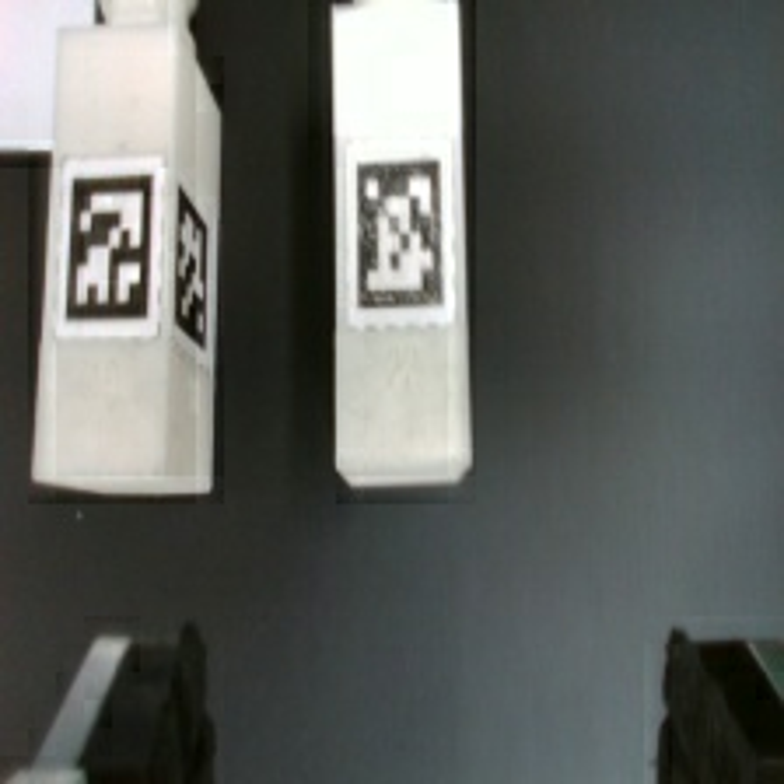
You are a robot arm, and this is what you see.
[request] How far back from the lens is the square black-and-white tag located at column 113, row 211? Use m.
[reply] About 0.130 m.
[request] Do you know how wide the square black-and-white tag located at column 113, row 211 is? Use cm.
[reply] Something like 2.3 cm.
